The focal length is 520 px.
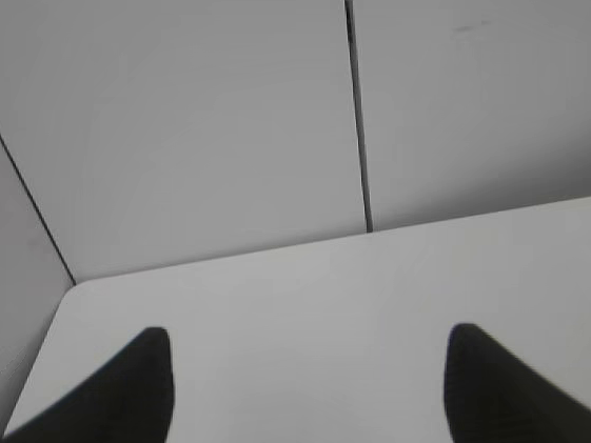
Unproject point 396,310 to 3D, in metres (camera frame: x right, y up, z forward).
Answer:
(0.105, -0.093, 0.540)

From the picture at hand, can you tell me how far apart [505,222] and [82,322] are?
20.20 inches

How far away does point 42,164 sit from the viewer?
0.59 m

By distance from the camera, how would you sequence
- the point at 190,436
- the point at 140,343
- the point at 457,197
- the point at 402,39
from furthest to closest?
1. the point at 457,197
2. the point at 402,39
3. the point at 190,436
4. the point at 140,343

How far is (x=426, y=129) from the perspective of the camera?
0.62 meters

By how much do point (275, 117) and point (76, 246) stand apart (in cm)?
30.2

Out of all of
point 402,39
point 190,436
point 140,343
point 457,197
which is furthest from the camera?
point 457,197

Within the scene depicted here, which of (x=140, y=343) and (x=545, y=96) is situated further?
(x=545, y=96)

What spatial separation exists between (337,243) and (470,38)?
0.28 meters

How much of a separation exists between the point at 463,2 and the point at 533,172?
0.25 m

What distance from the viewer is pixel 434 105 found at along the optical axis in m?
0.61

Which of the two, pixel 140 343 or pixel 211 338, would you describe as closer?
pixel 140 343

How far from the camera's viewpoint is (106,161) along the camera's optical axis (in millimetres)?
601

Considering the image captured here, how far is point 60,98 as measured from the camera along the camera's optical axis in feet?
1.82

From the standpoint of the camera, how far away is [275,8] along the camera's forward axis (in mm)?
528

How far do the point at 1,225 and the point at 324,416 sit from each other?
1.269 ft

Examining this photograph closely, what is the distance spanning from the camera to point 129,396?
0.09 metres

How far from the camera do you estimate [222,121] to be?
590 millimetres

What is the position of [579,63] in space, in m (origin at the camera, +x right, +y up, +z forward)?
(0.328, 0.183, 0.600)

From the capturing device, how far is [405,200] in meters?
0.67

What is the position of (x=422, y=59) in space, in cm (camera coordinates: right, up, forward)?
(14.2, 18.0, 57.5)

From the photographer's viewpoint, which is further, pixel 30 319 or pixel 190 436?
pixel 30 319

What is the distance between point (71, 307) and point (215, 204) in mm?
210
